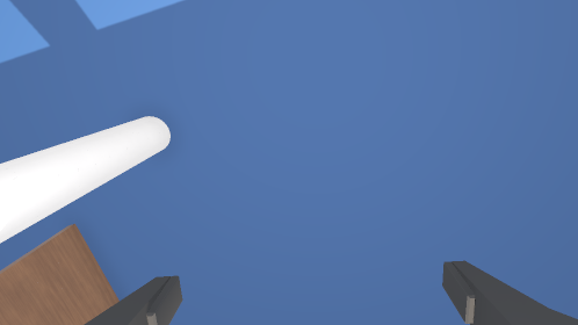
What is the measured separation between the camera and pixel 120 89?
0.792m

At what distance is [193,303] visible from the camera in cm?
97.0

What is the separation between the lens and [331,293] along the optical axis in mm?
922

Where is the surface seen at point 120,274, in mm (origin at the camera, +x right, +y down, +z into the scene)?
(-463, 310, 957)

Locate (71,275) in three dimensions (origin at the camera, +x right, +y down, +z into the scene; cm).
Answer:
(-53.4, 27.9, 86.7)

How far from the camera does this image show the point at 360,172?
801 mm

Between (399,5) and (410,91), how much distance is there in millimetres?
194

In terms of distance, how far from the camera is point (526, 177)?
2.507 ft

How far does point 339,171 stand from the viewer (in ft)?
2.642

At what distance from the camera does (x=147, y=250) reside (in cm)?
92.5

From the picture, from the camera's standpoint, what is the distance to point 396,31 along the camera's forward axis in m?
0.689

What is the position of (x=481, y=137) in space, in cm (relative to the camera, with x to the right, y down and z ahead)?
(48.4, -6.3, 74.4)

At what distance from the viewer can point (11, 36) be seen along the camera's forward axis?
0.777 m
